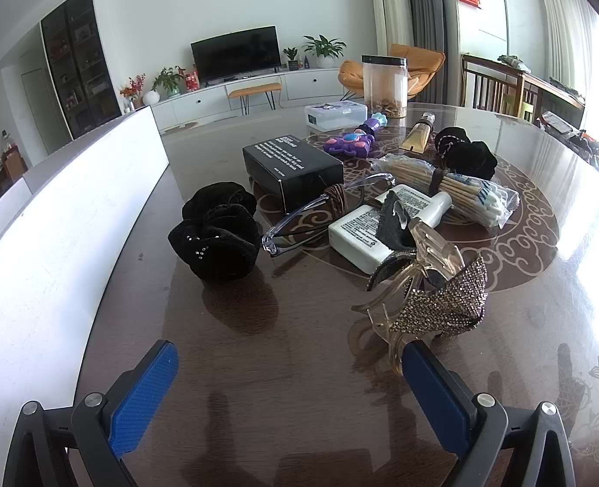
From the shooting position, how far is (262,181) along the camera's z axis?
243mm

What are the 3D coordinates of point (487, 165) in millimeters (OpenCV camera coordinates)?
(203, -88, 226)

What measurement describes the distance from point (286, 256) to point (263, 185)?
0.092 metres

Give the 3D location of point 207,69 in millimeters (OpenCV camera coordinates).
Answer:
(-948, -1884, 2292)

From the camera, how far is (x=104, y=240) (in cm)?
18.6

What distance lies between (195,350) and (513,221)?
28.3cm

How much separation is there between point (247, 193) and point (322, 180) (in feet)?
0.199

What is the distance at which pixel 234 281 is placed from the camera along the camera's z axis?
0.171 meters

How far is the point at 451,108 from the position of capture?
51.6cm

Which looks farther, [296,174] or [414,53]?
[414,53]

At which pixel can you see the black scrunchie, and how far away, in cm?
(215, 236), 13.6 cm

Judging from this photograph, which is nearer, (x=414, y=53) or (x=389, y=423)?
(x=389, y=423)

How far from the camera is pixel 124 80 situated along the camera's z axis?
2.131m

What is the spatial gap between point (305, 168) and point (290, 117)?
30.5cm

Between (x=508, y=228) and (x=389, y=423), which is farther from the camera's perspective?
(x=508, y=228)

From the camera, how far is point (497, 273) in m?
0.153

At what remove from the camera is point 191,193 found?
0.275 meters

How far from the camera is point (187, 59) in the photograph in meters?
2.197
